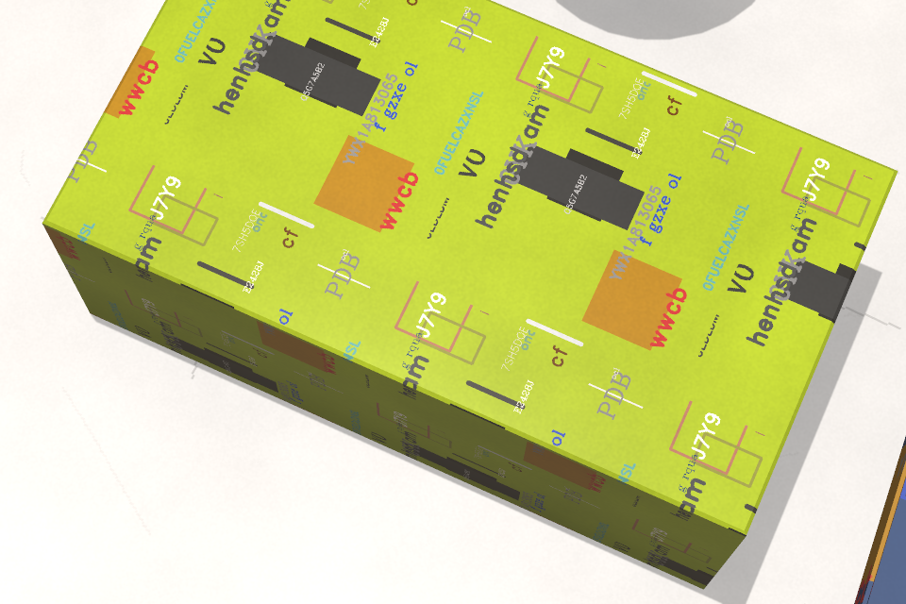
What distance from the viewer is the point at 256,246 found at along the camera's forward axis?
0.418 meters

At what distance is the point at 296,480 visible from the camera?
1.542 ft

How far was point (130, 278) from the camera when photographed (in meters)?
0.431

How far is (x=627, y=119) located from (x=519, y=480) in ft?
0.273

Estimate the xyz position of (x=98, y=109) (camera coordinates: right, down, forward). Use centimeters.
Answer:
(-8.8, -4.8, 49.8)

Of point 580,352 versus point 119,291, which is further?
point 119,291

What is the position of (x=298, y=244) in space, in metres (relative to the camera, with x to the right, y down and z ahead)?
(-0.032, -0.012, 0.419)

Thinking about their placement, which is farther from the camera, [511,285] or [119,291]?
[119,291]

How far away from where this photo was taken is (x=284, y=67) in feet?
1.414

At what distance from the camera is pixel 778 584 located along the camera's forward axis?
464mm

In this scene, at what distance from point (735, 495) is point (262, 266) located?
108 mm

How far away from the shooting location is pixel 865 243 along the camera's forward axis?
421mm

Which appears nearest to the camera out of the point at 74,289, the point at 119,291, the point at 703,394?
the point at 703,394

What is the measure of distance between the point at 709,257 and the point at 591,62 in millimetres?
50

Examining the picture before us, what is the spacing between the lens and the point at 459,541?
466 millimetres

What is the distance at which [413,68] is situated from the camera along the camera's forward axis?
43.1 centimetres

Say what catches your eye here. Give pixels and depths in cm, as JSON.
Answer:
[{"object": "box", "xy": [478, 251], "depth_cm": 41.9}]

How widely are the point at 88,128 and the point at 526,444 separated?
153 millimetres
